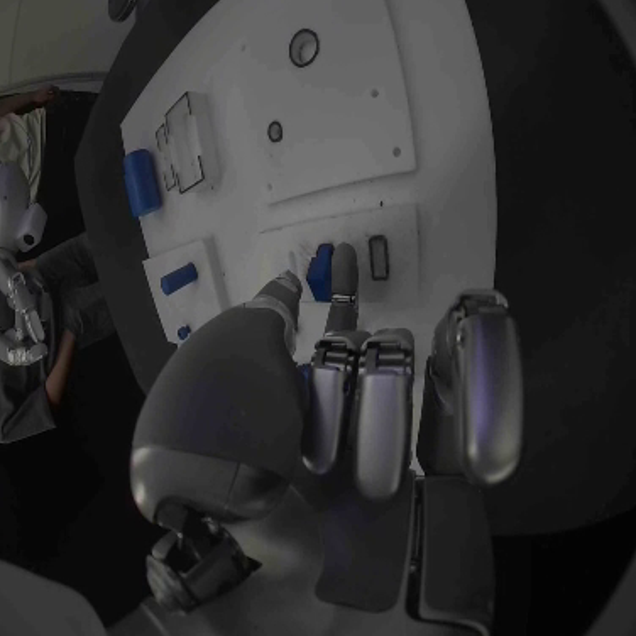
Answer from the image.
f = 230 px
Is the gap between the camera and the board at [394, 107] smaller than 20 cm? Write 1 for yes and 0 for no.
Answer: 1
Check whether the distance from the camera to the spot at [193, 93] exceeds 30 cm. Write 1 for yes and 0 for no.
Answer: 0
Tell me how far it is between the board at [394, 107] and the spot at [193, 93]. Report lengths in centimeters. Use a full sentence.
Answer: The Euclidean distance from the board at [394, 107] to the spot at [193, 93] measures 16.0 cm.
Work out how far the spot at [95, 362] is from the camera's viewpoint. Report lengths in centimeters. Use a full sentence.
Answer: From the lens, the spot at [95, 362] is about 68.9 cm away.
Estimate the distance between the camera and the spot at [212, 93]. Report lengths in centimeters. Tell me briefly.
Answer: The scene depth at the spot at [212, 93] is 14.7 cm.
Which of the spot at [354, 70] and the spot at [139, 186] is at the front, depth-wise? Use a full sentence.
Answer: Depth-wise, of the spot at [354, 70] and the spot at [139, 186], the nearer is the spot at [354, 70].
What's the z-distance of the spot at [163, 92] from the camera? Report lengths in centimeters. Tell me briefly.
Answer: The spot at [163, 92] sits 16.0 cm from the camera.
